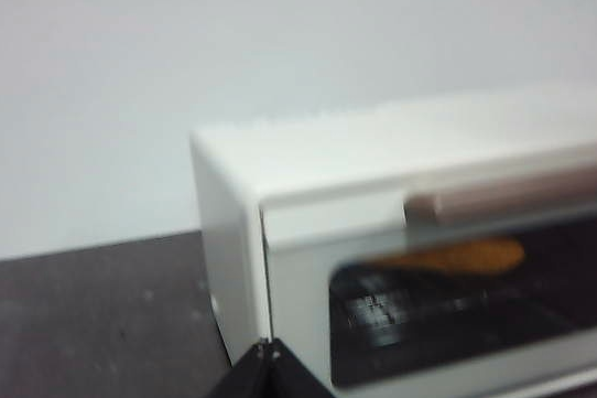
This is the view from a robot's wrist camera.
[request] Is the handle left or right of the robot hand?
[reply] Right.
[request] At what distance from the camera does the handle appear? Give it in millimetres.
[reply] 236 millimetres.
